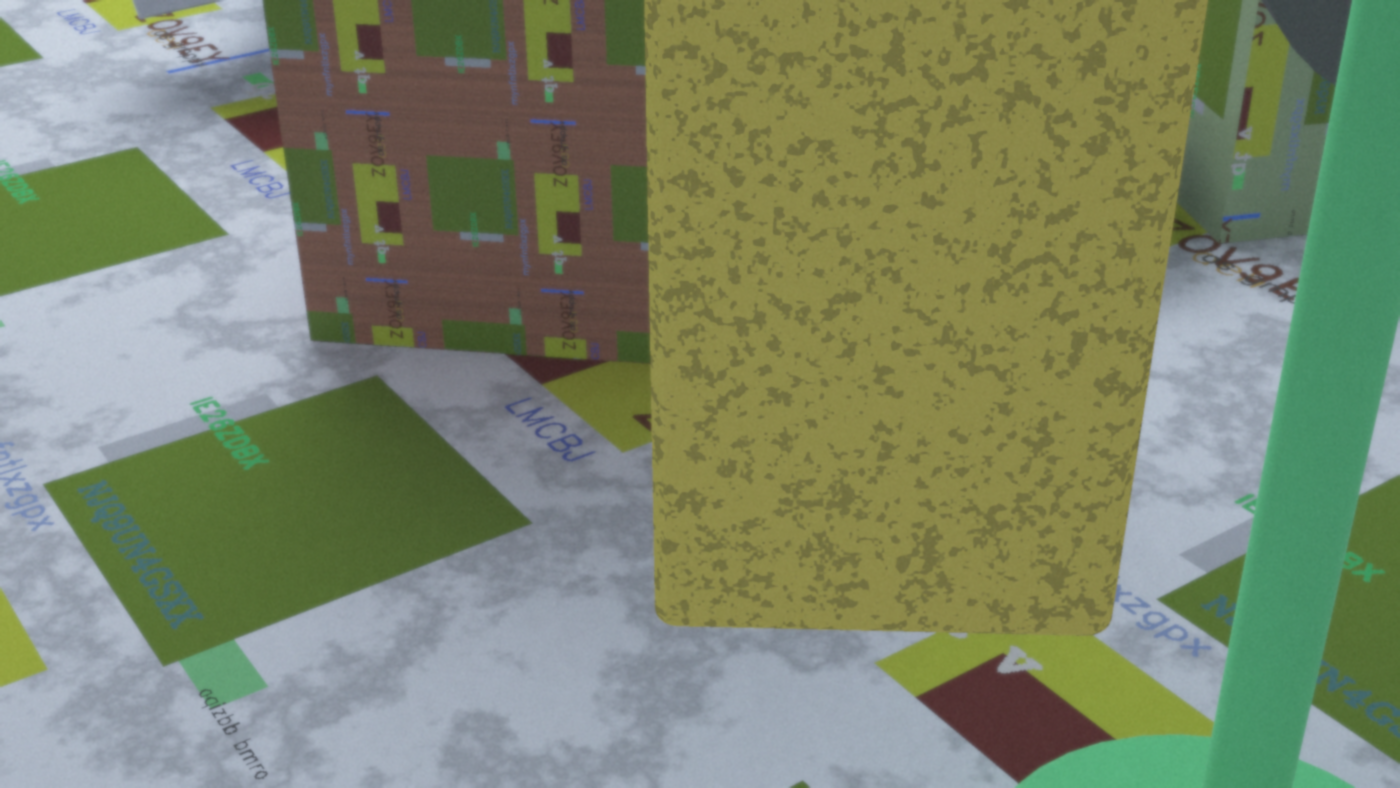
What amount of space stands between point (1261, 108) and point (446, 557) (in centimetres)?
43.6

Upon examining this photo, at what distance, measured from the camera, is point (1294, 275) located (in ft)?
2.693

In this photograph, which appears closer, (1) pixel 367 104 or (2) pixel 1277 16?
(2) pixel 1277 16

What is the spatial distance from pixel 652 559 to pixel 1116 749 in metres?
0.184

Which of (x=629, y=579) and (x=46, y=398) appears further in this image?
(x=46, y=398)

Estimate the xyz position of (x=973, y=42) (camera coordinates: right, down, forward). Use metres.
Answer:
(0.034, -0.044, 0.221)

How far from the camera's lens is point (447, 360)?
2.492 feet

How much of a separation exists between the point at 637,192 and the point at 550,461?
0.115 m

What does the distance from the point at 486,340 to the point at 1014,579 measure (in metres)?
0.518

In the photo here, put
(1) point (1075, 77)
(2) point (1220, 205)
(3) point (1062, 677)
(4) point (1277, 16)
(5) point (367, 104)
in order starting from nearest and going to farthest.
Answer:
(1) point (1075, 77), (4) point (1277, 16), (3) point (1062, 677), (5) point (367, 104), (2) point (1220, 205)

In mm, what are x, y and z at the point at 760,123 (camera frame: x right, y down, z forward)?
(8, -35, 228)

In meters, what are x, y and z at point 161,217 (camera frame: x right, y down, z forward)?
(-0.270, -0.088, 0.883)

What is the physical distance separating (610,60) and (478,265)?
11.1 centimetres

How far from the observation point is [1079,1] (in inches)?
8.57

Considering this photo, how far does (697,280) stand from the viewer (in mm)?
240

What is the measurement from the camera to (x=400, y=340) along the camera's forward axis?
767 millimetres

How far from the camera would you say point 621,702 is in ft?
1.874

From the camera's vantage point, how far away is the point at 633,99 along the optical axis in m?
0.693

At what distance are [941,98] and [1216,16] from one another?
2.135 feet

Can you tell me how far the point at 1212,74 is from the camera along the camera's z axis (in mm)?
835

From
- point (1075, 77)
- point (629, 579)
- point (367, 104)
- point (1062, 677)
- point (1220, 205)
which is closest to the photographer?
point (1075, 77)

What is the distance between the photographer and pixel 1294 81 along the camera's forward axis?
81.0 cm

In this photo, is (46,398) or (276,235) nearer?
(46,398)
